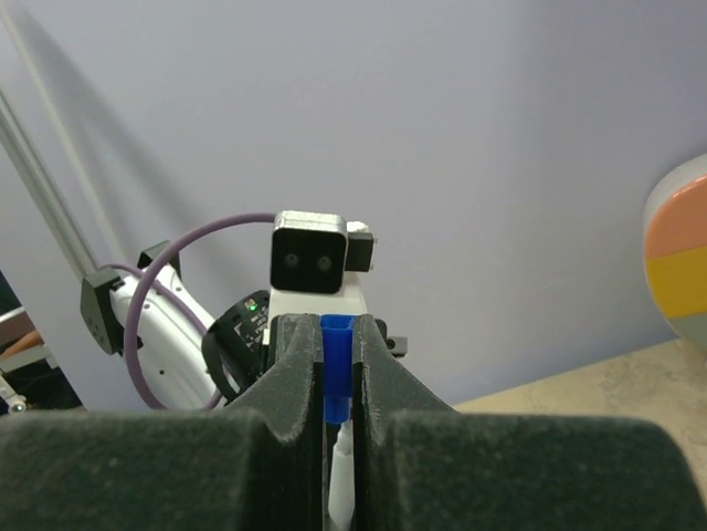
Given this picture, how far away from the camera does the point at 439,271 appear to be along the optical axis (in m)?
0.782

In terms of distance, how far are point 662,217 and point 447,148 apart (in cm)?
30.1

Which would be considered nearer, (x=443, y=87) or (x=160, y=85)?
(x=443, y=87)

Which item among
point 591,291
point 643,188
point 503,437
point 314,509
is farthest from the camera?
point 591,291

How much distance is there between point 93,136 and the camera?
82.1 cm

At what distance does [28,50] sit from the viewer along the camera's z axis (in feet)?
2.614

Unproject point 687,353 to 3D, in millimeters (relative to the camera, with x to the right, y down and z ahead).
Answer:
(464, 122, 662)

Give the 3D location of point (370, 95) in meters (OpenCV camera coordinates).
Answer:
(0.026, -0.257, 0.727)

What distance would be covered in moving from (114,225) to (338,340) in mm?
868

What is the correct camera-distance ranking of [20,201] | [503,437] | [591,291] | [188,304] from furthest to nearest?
[20,201] > [591,291] > [188,304] > [503,437]

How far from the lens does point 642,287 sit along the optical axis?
739 mm

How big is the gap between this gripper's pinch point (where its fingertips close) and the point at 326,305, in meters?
0.121

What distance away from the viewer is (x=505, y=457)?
1.28 inches

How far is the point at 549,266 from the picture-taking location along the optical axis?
29.64 inches

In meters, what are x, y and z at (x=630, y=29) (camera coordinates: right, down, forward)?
(0.374, -0.319, 0.649)

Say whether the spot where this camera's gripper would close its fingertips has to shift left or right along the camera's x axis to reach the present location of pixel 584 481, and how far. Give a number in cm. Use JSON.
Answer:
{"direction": "right", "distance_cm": 2.0}

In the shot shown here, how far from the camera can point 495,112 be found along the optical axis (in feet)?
2.317

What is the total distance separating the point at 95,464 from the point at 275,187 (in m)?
0.781

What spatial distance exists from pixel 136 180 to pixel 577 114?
0.720m

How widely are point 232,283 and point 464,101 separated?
0.486 m

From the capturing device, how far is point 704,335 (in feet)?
1.903

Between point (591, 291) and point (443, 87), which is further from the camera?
point (591, 291)

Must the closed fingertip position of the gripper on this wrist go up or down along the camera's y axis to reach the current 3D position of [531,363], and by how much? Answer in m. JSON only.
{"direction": "down", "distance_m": 0.145}

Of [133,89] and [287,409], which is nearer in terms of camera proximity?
[287,409]

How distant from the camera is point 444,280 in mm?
784

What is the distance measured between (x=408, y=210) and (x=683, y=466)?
741 mm

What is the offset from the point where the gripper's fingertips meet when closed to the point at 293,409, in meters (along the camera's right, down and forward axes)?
(-0.005, 0.005, -0.074)
